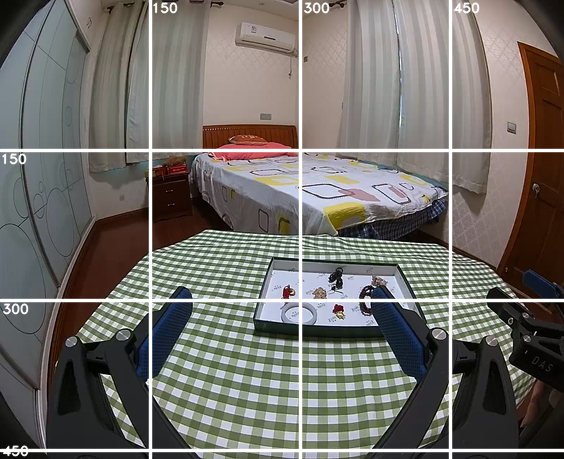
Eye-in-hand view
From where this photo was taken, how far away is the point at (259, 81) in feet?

8.1 feet

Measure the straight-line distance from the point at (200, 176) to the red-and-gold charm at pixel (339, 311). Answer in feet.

6.8 feet

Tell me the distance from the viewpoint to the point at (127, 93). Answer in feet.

5.1 feet

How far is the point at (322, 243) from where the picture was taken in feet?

2.3 feet

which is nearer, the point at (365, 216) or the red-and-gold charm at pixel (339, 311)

the red-and-gold charm at pixel (339, 311)

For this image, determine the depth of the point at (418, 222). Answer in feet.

4.2 feet

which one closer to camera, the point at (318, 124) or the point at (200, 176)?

the point at (200, 176)

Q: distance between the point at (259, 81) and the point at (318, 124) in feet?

3.3 feet

